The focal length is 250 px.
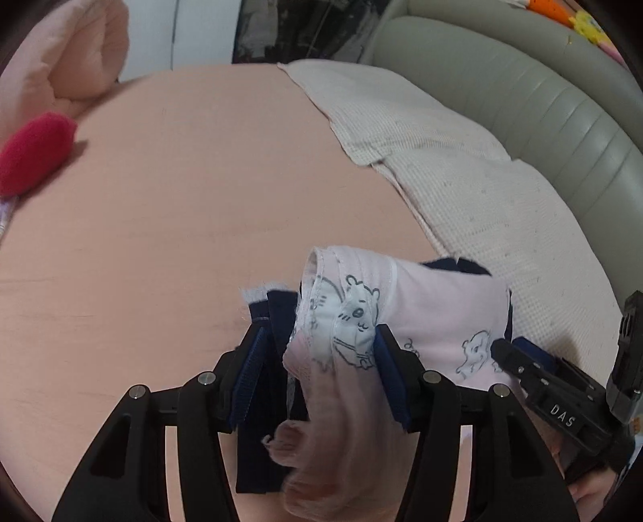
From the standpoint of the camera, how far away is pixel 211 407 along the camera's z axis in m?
0.063

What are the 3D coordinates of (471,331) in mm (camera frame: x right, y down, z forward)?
(106, 44, 141)

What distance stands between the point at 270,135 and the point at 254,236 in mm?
215

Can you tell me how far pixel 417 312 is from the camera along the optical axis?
5.21 inches

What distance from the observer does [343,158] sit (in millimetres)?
344

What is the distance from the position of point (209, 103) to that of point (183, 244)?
0.388m

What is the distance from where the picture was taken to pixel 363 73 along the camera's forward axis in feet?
1.958

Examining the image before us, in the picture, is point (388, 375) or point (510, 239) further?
point (510, 239)

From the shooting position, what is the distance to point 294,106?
0.448 m

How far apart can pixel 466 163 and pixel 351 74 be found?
49.5 centimetres

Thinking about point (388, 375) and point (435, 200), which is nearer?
point (388, 375)

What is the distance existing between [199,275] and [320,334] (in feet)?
0.432

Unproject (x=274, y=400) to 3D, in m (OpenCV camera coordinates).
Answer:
(-0.022, 0.070, 0.115)

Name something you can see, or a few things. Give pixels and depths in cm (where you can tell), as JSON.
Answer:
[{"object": "pale pink garment", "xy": [434, 305]}, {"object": "navy garment", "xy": [277, 309]}, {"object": "salmon bed sheet", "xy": [181, 201], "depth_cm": 23.1}, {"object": "grey padded headboard", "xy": [543, 100]}]

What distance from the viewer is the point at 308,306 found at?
4.30 inches

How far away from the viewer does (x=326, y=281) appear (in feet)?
0.371

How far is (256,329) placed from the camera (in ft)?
0.347

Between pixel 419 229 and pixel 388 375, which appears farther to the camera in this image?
pixel 419 229
